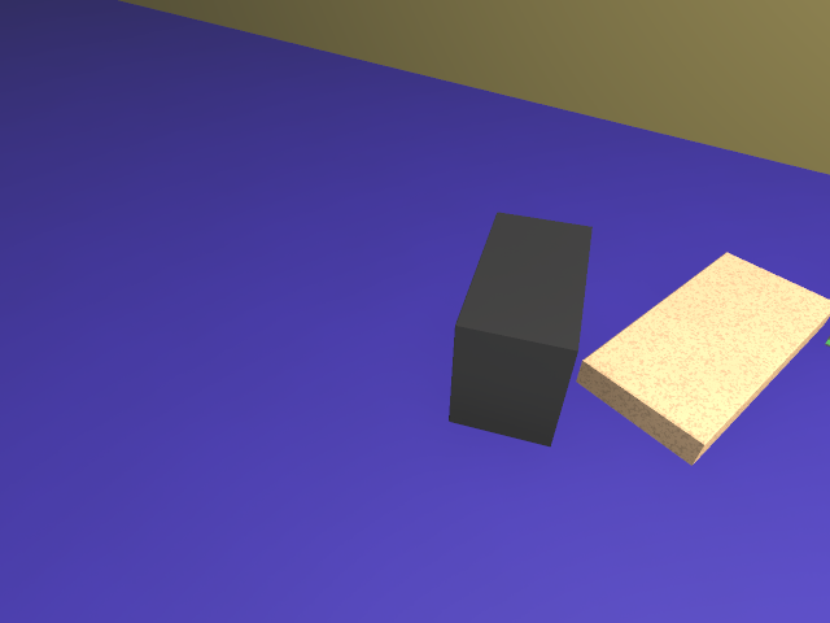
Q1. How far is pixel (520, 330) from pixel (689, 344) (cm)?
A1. 11.7

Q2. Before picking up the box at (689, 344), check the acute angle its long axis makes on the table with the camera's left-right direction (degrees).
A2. 39

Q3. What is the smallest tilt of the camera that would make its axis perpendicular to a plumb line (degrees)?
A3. 42

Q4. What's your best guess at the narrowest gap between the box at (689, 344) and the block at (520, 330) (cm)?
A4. 0.8

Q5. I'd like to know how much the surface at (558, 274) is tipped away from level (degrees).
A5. 0

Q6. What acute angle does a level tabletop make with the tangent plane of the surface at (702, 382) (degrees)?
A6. 0

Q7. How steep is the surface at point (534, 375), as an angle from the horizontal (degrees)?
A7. 90

